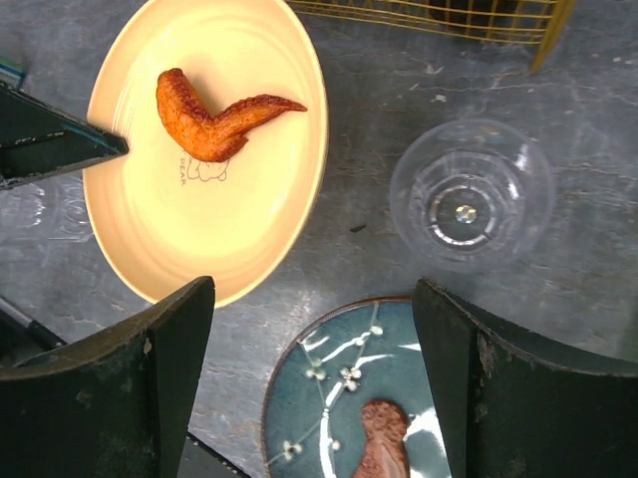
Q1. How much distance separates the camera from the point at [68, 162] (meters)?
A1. Around 0.262 m.

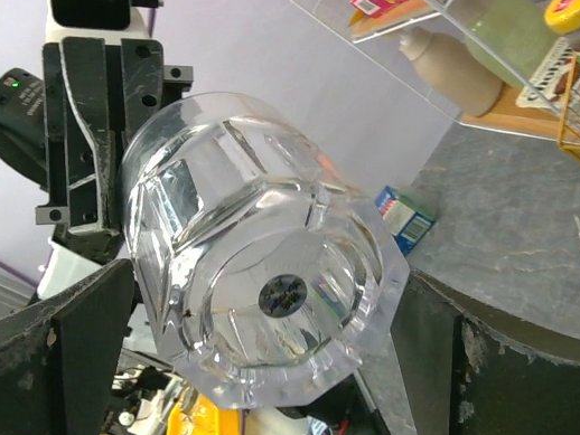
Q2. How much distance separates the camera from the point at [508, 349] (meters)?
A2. Around 0.078 m.

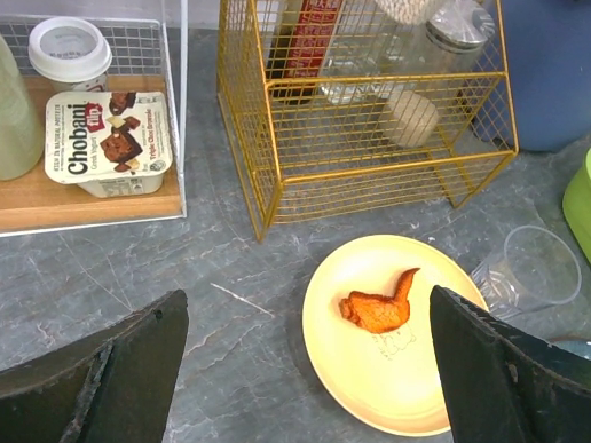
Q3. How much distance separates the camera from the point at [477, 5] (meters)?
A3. Around 0.423 m.

